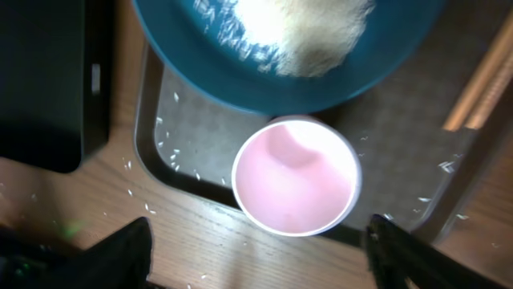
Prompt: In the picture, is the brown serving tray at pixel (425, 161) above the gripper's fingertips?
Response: Yes.

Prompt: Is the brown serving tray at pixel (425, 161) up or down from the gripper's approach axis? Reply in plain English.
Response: In the gripper's own frame, pointing straight at the brown serving tray at pixel (425, 161) requires the gripper to move down.

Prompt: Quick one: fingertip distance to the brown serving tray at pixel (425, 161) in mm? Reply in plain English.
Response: The brown serving tray is 200 millimeters away.

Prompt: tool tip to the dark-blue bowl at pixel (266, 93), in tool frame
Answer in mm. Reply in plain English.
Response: Approximately 9 millimeters right, 21 millimeters up and 132 millimeters forward.

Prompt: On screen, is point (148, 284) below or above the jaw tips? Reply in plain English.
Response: Point (148, 284) appears below the jaw tips in the photo.

